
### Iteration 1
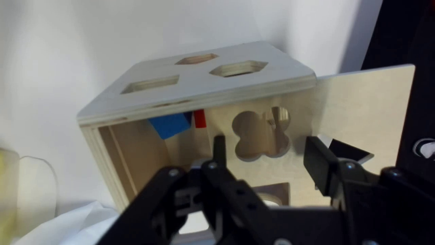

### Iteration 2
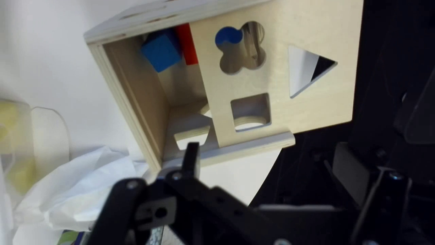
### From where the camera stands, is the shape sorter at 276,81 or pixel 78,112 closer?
shape sorter at 276,81

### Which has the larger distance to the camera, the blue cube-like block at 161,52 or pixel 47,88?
pixel 47,88

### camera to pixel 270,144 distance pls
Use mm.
227

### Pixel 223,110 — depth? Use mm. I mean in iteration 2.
217

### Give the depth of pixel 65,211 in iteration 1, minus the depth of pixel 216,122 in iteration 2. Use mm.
126

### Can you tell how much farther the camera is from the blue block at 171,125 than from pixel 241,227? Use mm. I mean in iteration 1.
137

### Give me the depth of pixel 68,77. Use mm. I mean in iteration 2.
324

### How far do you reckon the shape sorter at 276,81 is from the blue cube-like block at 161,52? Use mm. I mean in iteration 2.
115

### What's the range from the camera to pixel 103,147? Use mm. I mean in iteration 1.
148

